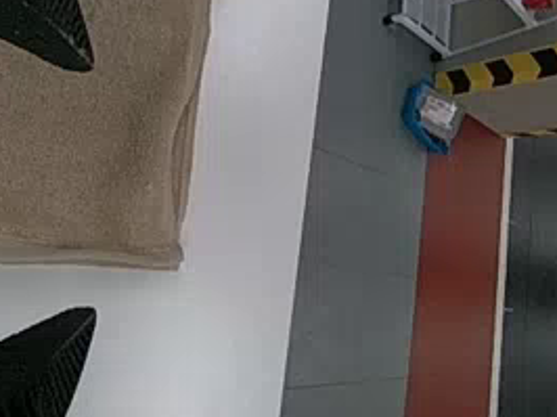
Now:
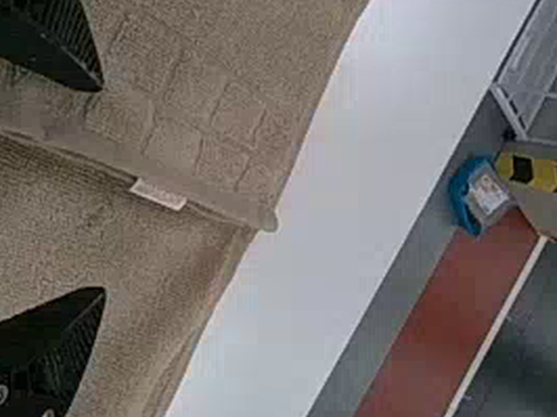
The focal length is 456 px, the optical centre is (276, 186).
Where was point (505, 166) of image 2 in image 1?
[444, 84]
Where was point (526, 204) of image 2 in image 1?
[473, 107]
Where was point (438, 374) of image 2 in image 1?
[470, 295]
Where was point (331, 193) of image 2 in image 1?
[242, 17]
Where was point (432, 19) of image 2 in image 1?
out of view
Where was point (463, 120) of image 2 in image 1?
out of view
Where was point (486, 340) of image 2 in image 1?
[501, 250]
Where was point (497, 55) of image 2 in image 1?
out of view
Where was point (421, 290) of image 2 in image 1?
[419, 220]
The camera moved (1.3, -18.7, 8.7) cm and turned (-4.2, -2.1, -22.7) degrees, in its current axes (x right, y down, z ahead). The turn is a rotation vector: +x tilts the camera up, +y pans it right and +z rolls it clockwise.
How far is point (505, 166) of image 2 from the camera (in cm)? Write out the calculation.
In image 1: (444, 84)
Lens distortion: small
Corrected for the turn = (444, 84) rotated by (4.2, 2.1, 22.7) degrees = (499, 126)
Parallax in y = 126 − 166 = -40 px
Pixels from centre = 126 − 186 = -60 px
Depth = (focal length × move down − pixels from centre × move ahead) ÷ parallax = (456 × (-18.7) − (-60) × 8.7) ÷ (-40) = (-8527.2 − (-522)) ÷ (-40) = -8005.2 ÷ (-40) = 200.1 cm
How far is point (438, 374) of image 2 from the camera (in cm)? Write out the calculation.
In image 1: (470, 295)
Lens distortion: small
Corrected for the turn = (470, 295) rotated by (4.2, 2.1, 22.7) degrees = (435, 331)
Parallax in y = 331 − 374 = -43 px
Pixels from centre = 331 − 186 = 145 px
Depth = (focal length × move down − pixels from centre × move ahead) ÷ parallax = (456 × (-18.7) − 145 × 8.7) ÷ (-43) = (-8527.2 − 1261.5) ÷ (-43) = -9788.7 ÷ (-43) = 227.6 cm
